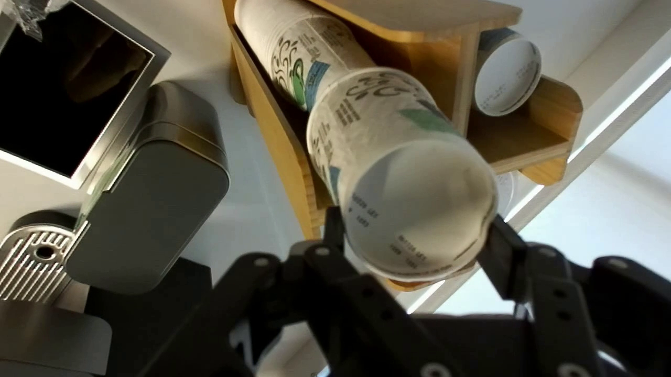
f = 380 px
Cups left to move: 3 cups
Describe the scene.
A black gripper is at a stack of printed paper cups lying in a wooden holder, with another cup in a nearby compartment. To the left are a grey and black machine with a slotted metal grate and a dark panel in a silver frame. The surface behind them is pale.
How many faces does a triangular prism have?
Five faces
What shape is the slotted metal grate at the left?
Round, partly hidden
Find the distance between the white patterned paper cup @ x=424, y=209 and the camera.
6.1in
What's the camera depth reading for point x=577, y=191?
37.3in
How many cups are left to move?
There are 3 cups left to move.
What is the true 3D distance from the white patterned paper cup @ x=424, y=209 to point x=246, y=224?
28.5in
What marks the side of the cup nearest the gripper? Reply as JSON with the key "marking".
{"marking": "dark swirls with green and blue printed patches"}
